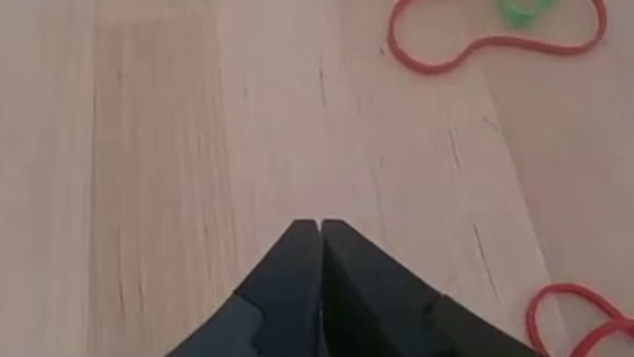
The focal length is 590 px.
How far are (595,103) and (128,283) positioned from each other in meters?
0.17

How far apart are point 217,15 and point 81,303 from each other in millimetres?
119

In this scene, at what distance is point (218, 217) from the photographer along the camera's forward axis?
189 millimetres

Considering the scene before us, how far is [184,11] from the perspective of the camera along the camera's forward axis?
22.5 cm

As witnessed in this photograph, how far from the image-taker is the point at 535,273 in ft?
0.61

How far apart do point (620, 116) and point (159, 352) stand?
0.17 meters

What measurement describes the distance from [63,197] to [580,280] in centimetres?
16.6

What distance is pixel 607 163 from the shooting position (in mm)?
205

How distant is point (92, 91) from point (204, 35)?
47 millimetres

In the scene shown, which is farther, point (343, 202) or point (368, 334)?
point (343, 202)

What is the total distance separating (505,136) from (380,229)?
0.186 feet

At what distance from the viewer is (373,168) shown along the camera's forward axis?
20.0 cm

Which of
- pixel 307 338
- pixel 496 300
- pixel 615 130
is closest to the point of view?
pixel 307 338

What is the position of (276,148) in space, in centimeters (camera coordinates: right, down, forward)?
(-1.4, -1.0, 20.1)

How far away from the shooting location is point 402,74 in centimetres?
21.7

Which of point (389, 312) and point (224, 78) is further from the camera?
point (224, 78)

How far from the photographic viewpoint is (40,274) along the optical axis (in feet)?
0.58

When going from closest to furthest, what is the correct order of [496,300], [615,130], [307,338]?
1. [307,338]
2. [496,300]
3. [615,130]

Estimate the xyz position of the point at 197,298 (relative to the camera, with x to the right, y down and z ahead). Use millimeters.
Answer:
(-37, 37, 177)

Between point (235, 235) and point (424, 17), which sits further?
point (424, 17)

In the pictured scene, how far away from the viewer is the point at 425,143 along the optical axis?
0.20 metres

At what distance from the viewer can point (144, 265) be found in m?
0.18

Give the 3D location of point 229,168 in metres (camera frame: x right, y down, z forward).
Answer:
(-0.030, -0.003, 0.197)
